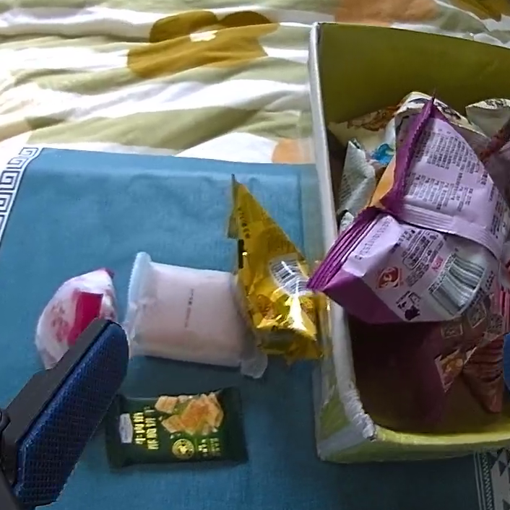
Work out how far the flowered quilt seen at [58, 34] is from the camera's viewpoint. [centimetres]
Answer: The depth is 79.9 centimetres.
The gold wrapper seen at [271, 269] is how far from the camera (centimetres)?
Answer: Somewhere near 28.1 centimetres.
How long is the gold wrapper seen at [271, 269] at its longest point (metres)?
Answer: I'd guess 0.107 metres.
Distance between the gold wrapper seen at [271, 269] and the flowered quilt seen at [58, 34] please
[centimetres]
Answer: About 84.4 centimetres, straight-line.
